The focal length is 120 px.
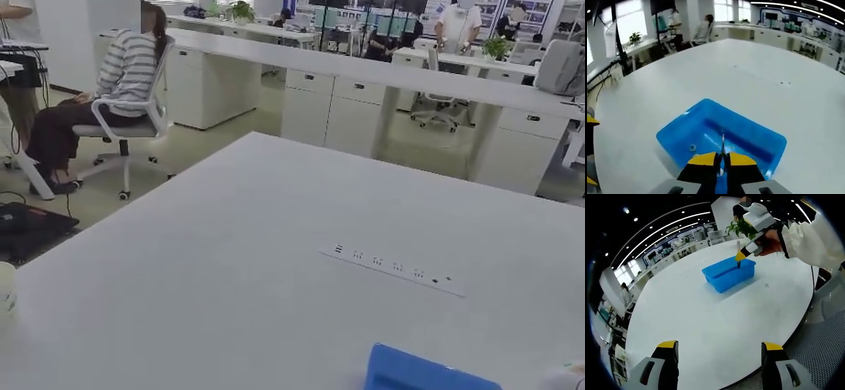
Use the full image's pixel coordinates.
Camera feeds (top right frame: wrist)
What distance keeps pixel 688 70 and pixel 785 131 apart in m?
0.409

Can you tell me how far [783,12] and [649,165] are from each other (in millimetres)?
6465

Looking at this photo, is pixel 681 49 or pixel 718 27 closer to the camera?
pixel 681 49

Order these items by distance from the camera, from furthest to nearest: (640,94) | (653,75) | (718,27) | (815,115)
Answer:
(718,27) > (653,75) > (640,94) > (815,115)

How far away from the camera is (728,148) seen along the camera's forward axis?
0.624 ft

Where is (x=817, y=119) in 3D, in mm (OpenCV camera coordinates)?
(260, 58, 214)

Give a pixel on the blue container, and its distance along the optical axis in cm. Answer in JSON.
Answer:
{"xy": [756, 137], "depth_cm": 17.6}

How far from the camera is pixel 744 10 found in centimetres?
480.2

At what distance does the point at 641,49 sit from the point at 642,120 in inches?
75.34

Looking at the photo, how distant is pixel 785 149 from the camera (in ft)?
0.570

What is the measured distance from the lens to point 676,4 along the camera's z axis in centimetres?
321.9

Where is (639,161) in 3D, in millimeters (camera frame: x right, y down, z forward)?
(-152, 126, 167)

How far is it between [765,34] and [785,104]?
2.433 m

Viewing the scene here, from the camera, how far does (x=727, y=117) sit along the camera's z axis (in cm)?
20.3

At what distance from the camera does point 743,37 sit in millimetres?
3278

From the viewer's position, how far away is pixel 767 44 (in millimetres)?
2176

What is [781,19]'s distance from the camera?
393.3 cm

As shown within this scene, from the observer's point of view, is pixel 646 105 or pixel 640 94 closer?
pixel 646 105
